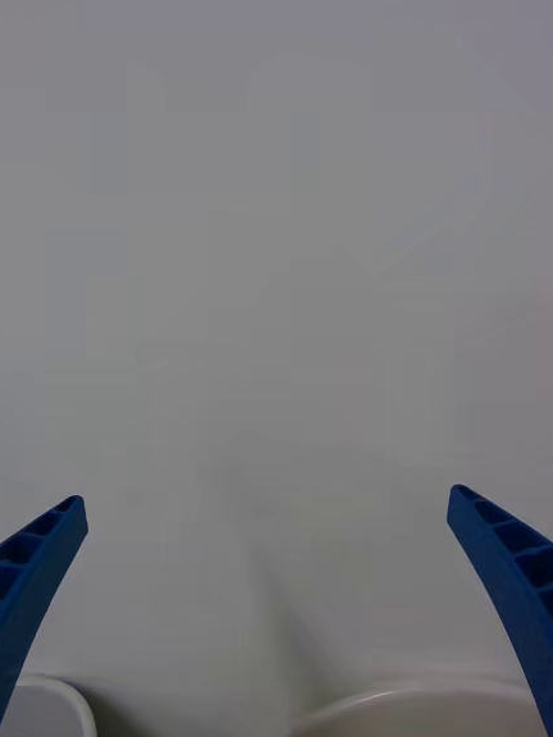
Depth estimate for the spot at pixel <369, 640>, please. Answer in a sentence.
Measured from the camera, the spot at pixel <369, 640> is 21.0 centimetres away.

What's the range from the camera to the spot at pixel <158, 701>? Answer in a sentence.
The distance between the lens and the spot at pixel <158, 701> is 25.7 centimetres.

Which is closer: the spot at pixel <72, 717>, the spot at pixel <360, 632>? Answer in a sentence.
Of the spot at pixel <72, 717> and the spot at pixel <360, 632>, the lower depth value goes to the spot at pixel <360, 632>.

depth of the spot at pixel <200, 665>
Answer in a sentence.
Measured from the camera, the spot at pixel <200, 665> is 24.3 centimetres away.

